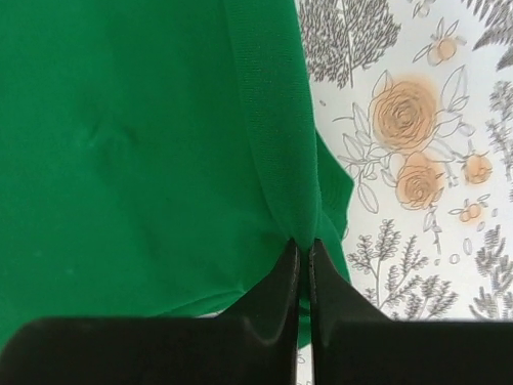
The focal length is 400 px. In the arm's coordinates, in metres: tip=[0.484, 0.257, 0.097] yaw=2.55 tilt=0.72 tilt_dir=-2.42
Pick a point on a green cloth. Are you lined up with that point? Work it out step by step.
Green cloth: pixel (156, 158)
Going straight down, the gripper lands at: (280, 209)
Gap right in the image ≈ -0.059 m
Gap up in the image ≈ 0.029 m
Image right, in the arm's axes = (cos(yaw), sin(yaw)) = (cos(2.55), sin(2.55)) = (-0.830, 0.558)
Image up, in the arm's axes = (-sin(yaw), cos(yaw)) = (-0.558, -0.830)
Move = gap right * image right + gap up * image up = -0.059 * (-0.830, 0.558) + 0.029 * (-0.558, -0.830) = (0.033, -0.057) m
New position = tip + move = (0.484, 0.257) + (0.033, -0.057) = (0.517, 0.200) m
Distance to move = sqrt(0.033^2 + (-0.057)^2) = 0.066 m
Lined up (within 0.02 m)? 0.066 >= 0.02, so no
